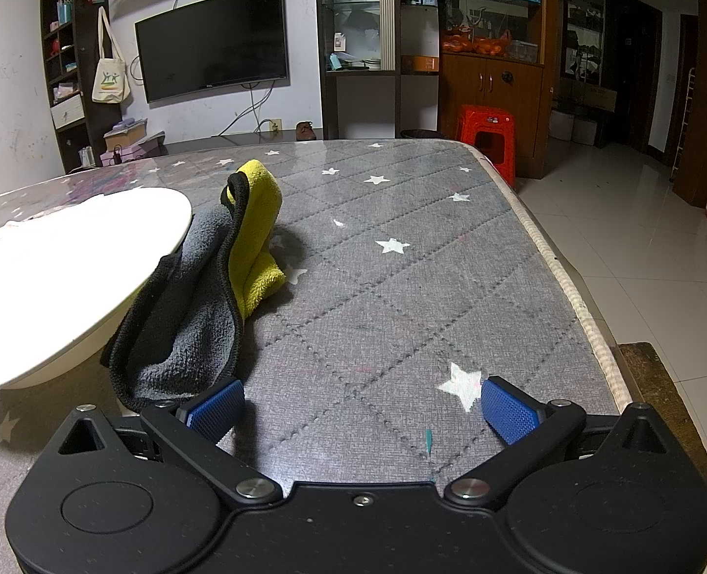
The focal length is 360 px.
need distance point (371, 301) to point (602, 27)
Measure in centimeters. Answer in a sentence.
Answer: Point (602, 27) lies at a distance from point (371, 301) of about 467 centimetres.
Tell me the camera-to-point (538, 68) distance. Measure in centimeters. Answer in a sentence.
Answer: The range from the camera to point (538, 68) is 178 centimetres.
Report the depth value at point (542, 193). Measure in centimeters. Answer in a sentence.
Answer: Point (542, 193) has a depth from the camera of 202 centimetres.
